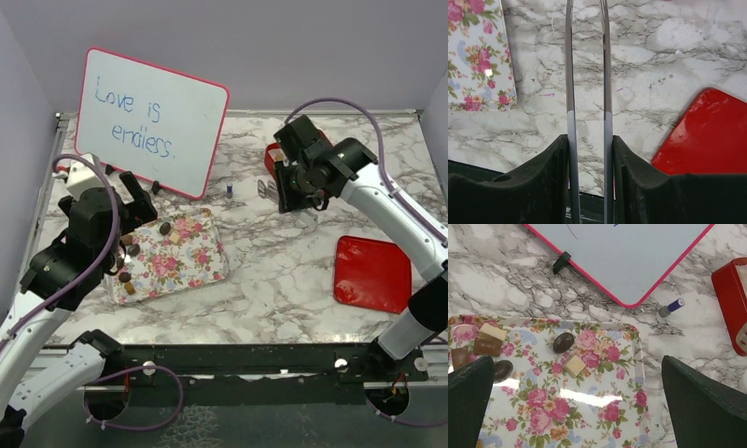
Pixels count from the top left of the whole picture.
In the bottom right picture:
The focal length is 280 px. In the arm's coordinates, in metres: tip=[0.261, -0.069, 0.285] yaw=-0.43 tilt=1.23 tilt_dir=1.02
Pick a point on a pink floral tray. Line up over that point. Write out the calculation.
Pink floral tray: at (598, 426)
Spot straight below the gripper: (519, 401)
Error right in the image ~ 0.116 m
Error up in the image ~ -0.034 m
Image right, in the arm's axes = (cos(yaw), sin(yaw)) = (cos(-0.43), sin(-0.43)) = (0.909, -0.417)
Image up, in the arm's axes = (-sin(yaw), cos(yaw)) = (0.417, 0.909)
Move = error right * image right + error up * image up = 0.116 * (0.909, -0.417) + (-0.034) * (0.417, 0.909) = (0.091, -0.079) m
New position = tip + move = (0.261, -0.069) + (0.091, -0.079) = (0.352, -0.148) m
Distance to move = sqrt(0.091**2 + (-0.079)**2) = 0.121 m
Already lined up (within 0.02 m)? 0.121 >= 0.02, so no
